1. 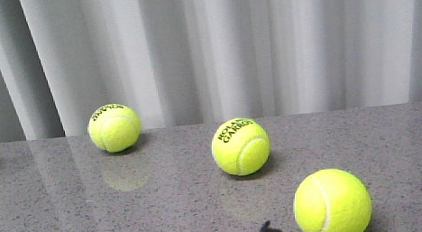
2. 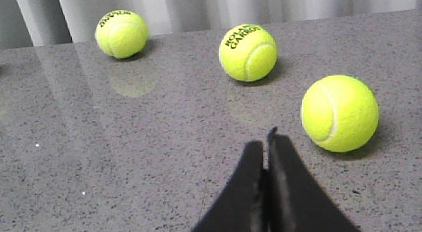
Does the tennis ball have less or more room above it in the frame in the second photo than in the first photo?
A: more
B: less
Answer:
B
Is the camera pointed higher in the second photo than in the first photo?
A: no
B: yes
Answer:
A
